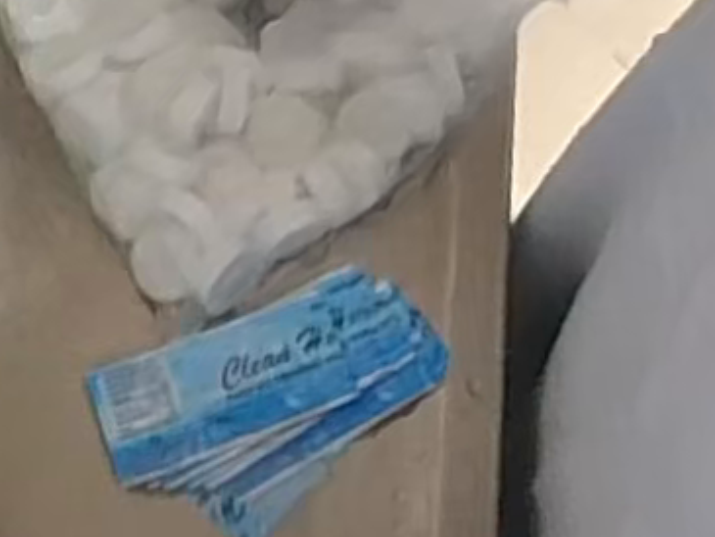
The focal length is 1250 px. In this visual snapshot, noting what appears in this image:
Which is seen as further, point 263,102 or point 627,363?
point 263,102

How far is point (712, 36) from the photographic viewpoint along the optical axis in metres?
0.363

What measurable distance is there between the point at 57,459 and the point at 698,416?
1.314ft

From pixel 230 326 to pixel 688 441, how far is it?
0.800ft

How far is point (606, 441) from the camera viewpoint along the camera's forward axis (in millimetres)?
391

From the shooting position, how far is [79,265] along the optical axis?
53.4 cm

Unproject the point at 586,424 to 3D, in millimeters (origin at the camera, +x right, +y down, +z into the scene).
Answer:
(77, 52, 423)

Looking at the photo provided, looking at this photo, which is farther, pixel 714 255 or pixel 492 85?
pixel 492 85

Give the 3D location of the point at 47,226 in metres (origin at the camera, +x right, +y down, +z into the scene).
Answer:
(-0.133, -0.018, 0.538)

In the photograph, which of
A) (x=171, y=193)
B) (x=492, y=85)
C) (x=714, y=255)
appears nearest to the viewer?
(x=714, y=255)

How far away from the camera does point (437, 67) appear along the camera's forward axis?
53.2cm

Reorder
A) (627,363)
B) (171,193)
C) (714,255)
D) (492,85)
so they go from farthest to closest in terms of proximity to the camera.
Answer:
(492,85), (171,193), (627,363), (714,255)

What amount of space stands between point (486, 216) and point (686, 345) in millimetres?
217

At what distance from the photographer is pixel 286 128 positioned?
1.734ft

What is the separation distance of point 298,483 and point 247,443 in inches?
1.03

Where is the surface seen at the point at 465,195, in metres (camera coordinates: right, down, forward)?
(0.047, -0.032, 0.546)

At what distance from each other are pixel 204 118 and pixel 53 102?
62 millimetres

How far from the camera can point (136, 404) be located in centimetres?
50.9

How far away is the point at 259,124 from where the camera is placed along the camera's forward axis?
52.7 centimetres

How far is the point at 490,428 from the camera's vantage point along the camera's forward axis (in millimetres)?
520

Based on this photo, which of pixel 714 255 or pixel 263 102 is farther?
pixel 263 102

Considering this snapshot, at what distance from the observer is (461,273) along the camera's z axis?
536mm

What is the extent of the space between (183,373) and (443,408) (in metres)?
0.108
